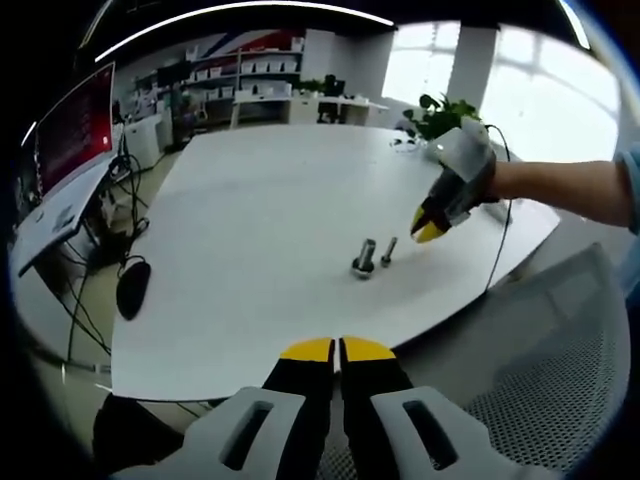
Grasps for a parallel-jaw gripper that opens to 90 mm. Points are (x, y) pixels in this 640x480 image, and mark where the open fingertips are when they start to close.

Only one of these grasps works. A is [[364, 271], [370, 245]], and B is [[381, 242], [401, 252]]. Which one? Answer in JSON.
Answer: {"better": "A", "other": "misses"}

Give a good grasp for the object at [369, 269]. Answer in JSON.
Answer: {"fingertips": [[350, 252], [381, 261]]}

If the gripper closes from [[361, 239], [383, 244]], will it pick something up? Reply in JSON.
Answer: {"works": false, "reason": "misses"}

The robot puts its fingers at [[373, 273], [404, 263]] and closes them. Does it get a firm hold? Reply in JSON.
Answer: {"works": false, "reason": "misses"}

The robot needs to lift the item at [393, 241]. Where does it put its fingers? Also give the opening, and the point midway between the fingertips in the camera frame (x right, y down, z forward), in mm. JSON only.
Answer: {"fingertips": [[379, 251], [397, 261]], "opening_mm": 37, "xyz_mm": [100, 23, 372]}

